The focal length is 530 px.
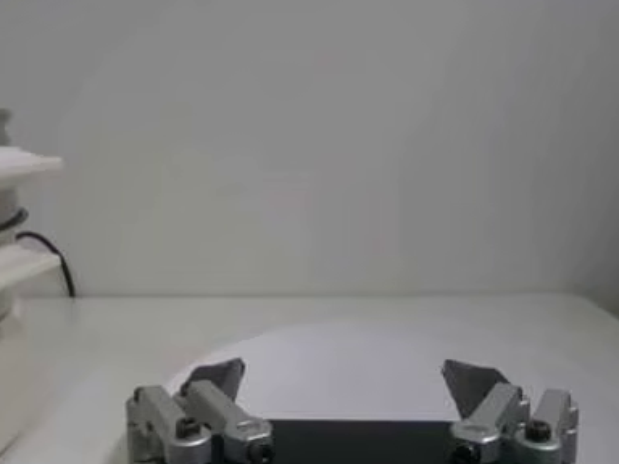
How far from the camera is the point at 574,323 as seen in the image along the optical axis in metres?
0.552

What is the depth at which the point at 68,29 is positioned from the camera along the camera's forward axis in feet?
1.994

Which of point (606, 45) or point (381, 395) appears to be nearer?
point (381, 395)

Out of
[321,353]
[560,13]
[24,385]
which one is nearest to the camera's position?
[24,385]

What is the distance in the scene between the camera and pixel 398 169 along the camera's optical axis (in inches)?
24.46

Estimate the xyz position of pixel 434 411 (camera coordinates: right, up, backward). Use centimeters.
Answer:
(9.3, -13.4, -38.6)

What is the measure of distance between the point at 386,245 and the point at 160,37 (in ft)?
1.163

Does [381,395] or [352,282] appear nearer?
[381,395]

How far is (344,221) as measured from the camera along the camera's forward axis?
0.636m

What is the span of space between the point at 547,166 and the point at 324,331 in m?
0.345

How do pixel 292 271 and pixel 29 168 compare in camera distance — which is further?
pixel 292 271

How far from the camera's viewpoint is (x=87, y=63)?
614 millimetres

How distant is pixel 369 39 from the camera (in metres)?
0.593

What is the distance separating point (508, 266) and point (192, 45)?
1.494 feet

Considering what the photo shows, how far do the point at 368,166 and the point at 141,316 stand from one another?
12.31 inches

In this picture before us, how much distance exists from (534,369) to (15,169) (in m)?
0.385

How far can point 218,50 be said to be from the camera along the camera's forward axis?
1.980 ft

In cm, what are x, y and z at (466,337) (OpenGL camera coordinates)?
(14.5, -9.8, -48.1)

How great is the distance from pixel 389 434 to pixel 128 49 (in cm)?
57.5

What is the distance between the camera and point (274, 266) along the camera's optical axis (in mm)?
651

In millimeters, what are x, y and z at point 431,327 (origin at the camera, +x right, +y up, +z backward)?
(128, -101, -550)

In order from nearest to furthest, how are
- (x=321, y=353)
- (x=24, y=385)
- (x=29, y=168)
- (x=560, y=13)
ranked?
1. (x=29, y=168)
2. (x=24, y=385)
3. (x=321, y=353)
4. (x=560, y=13)

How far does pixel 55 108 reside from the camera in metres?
0.626
